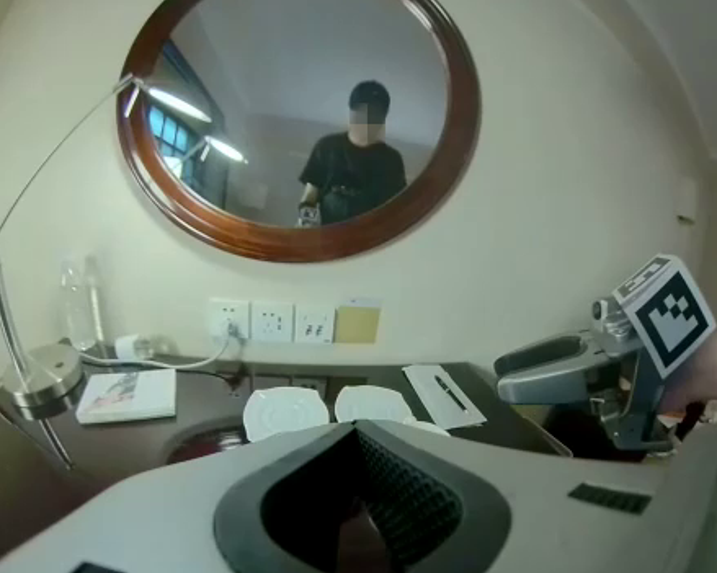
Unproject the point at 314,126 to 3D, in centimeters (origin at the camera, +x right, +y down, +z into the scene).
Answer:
(-8.6, -32.0, 44.1)

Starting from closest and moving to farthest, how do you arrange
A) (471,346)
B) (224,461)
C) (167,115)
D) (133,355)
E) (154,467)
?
(224,461) < (154,467) < (167,115) < (133,355) < (471,346)

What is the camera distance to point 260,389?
17.67 inches

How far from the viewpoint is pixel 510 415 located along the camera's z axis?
454mm

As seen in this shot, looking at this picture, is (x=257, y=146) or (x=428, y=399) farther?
(x=428, y=399)

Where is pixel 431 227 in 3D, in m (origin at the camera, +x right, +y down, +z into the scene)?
(0.171, -0.138, 0.558)

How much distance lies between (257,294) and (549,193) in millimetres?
843

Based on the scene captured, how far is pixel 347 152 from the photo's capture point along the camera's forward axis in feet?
1.54

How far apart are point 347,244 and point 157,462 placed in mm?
494

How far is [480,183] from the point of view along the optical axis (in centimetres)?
55.5

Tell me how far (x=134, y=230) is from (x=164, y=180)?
0.13m

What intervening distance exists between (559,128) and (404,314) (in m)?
0.74

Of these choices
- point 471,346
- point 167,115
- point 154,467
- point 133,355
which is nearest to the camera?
point 154,467

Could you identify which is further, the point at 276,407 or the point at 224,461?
the point at 276,407

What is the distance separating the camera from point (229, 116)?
0.40 m

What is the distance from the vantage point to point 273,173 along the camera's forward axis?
0.45m

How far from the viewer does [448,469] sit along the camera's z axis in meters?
0.06

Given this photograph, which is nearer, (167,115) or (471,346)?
(167,115)

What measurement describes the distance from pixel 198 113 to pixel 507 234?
776mm

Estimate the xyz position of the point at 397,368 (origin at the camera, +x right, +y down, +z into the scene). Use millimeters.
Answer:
(101, 209, 608)

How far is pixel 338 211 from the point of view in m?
0.49

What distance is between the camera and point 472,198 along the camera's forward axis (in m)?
0.56

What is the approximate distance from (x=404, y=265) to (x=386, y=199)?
6.06 inches
